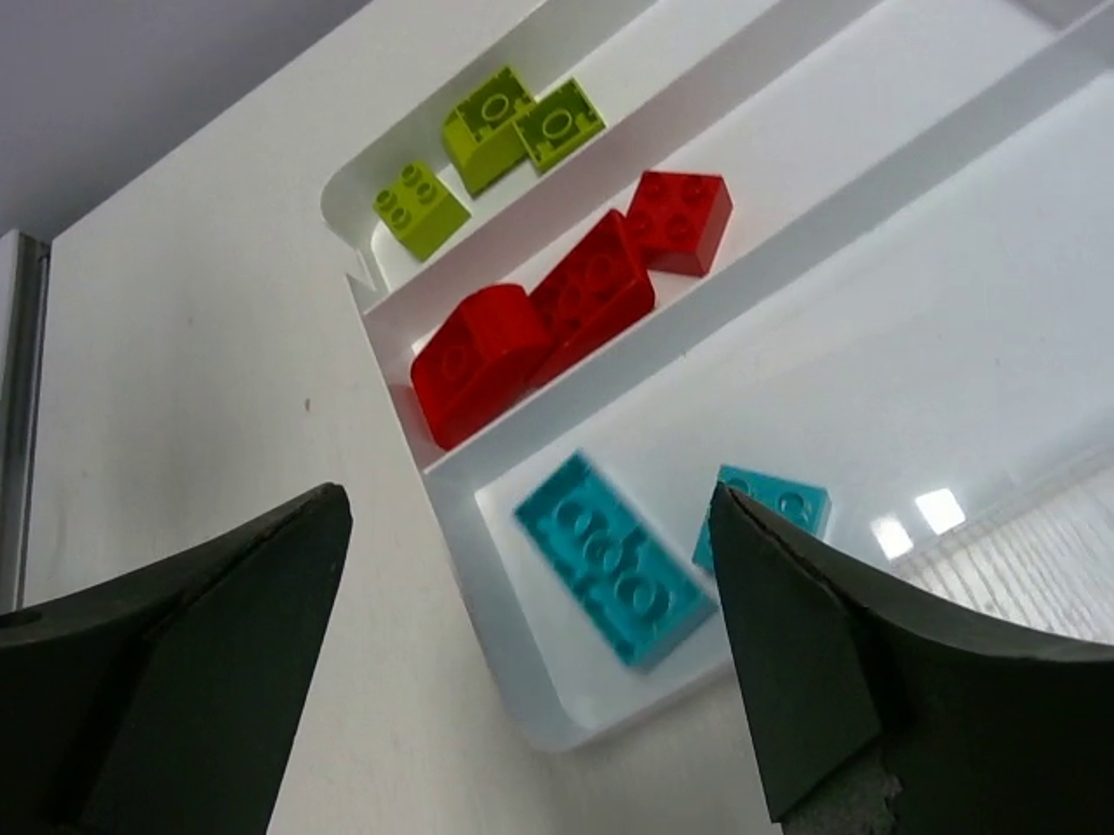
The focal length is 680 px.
- how far the yellow-green brick at (420, 209) from the small teal brick at (639, 599)
Answer in mm.
- I get 197 millimeters.
- Can you see whether the small teal brick at (639, 599) or the small red plastic lego brick at (679, 213) is farther from the camera?
- The farther one is the small red plastic lego brick.
- What's the actual width across the small teal brick at (639, 599) (mm)?
- Somewhere near 31 millimeters.
- what length is the small teal brick at (639, 599)
Answer in mm.
- Approximately 66 millimeters.
